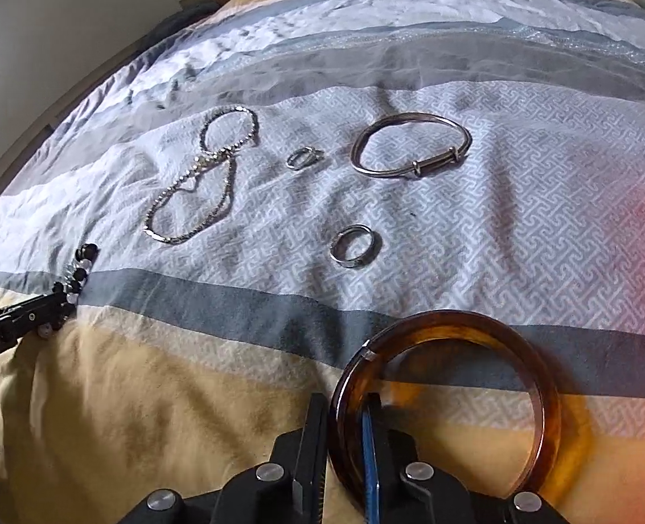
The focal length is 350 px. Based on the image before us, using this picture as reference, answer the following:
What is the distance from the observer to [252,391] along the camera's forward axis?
123 millimetres

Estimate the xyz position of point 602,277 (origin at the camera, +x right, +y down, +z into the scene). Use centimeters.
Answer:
(10.6, 0.1, 10.2)

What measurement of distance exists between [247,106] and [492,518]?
31.3cm

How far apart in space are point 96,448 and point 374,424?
5.18 inches

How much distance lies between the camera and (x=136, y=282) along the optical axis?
17.8 centimetres

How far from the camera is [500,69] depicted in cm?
22.1

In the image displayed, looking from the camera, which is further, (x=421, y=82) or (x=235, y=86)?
(x=235, y=86)

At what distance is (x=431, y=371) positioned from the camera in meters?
0.107

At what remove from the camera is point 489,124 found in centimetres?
17.6

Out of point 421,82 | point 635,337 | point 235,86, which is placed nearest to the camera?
point 635,337

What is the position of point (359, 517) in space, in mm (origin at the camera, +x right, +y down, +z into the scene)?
(10, 76, 85)

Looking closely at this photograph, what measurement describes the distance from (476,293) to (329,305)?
5.6 cm

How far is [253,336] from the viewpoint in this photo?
0.137 m

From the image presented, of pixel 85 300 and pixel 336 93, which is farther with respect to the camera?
pixel 336 93

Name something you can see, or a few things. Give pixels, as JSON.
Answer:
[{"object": "amber bangle", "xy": [456, 398]}, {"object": "silver bangle", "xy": [409, 145]}]

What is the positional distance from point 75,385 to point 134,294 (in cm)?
6.2

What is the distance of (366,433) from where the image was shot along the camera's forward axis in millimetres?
91

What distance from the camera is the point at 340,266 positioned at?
14.7 centimetres
